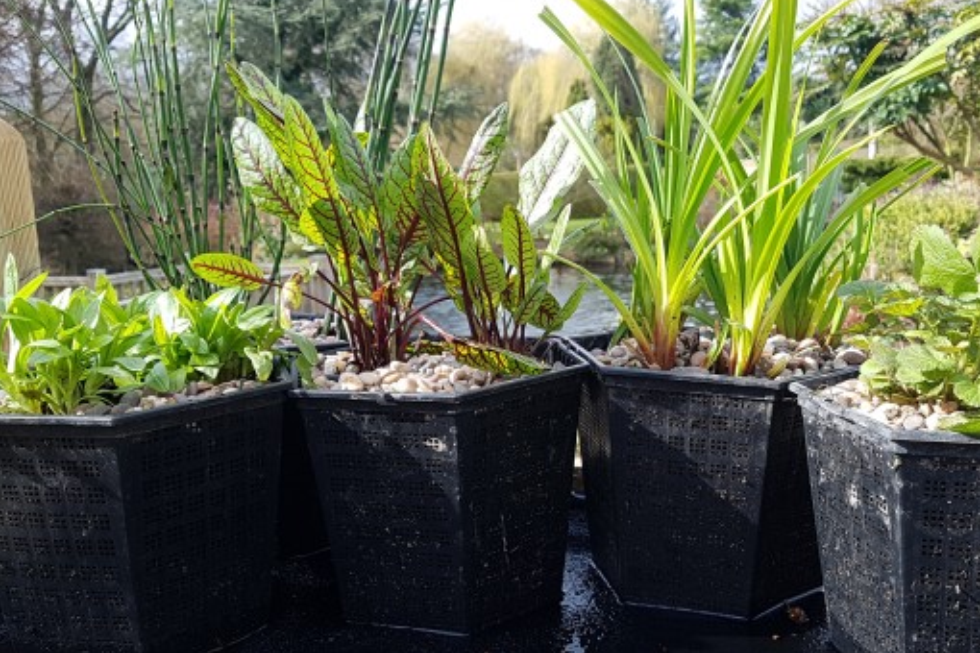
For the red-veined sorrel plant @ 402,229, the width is 7.3 in.
